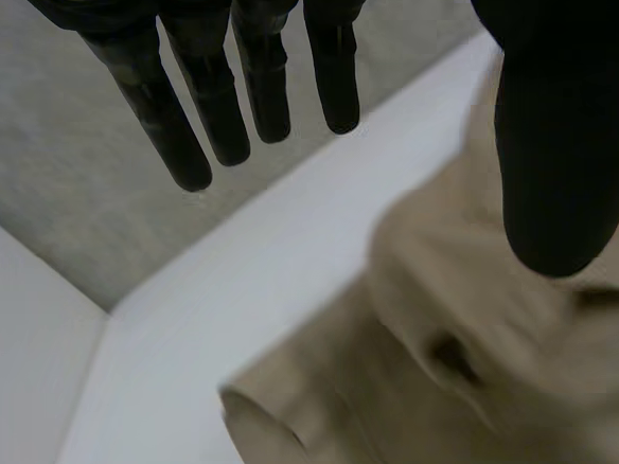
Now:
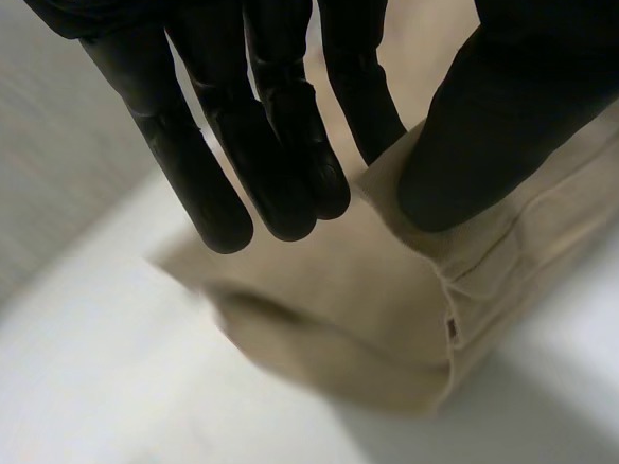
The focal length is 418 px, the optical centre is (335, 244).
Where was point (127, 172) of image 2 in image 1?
[266, 183]
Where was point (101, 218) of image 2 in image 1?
[240, 229]
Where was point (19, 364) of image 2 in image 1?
[166, 377]
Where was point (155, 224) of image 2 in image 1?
[308, 248]
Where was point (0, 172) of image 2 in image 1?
[156, 173]
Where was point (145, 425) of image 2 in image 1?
out of view
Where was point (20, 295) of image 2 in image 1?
[159, 295]
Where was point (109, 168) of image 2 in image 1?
[250, 178]
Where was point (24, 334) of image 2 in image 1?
[168, 342]
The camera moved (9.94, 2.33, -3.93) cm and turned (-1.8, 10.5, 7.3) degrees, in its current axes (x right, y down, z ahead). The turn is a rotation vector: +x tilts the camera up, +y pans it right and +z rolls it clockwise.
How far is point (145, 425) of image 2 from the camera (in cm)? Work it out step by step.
In image 1: out of view, so can't triangulate
Depth ≈ 25.1 cm
